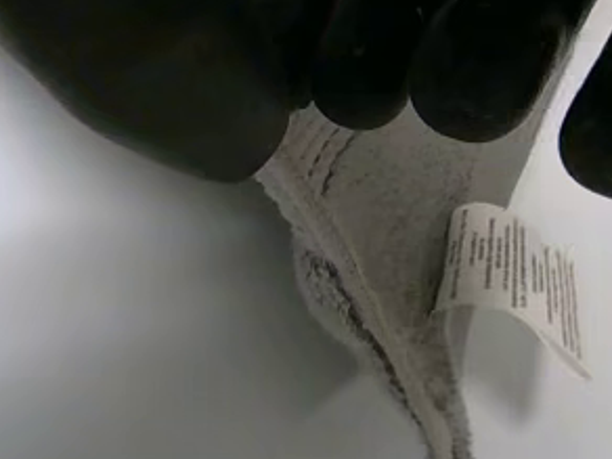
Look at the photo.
**Question:** Can you tell how far the spot at pixel (283, 300) is from the camera, in mm? Just the number.
**Answer:** 200

**Question:** In the actual world, the spot at pixel (283, 300) is how far from the spot at pixel (330, 311), in mm? Just the number.
**Answer:** 11

**Question:** Tell me if the spot at pixel (602, 336) is farther away than the spot at pixel (348, 304).
**Answer:** Yes

**Question:** Find the depth of the spot at pixel (330, 311). Use mm. Just the number.
**Answer:** 199

**Question:** Could you check if the spot at pixel (313, 359) is closer to the camera than 400mm?
**Answer:** Yes

**Question:** Checking: how far is the spot at pixel (231, 388) from my camera right now, in mm? Just the number.
**Answer:** 186

**Question:** Would you say the spot at pixel (195, 313) sits under 310mm away from the camera?
**Answer:** Yes

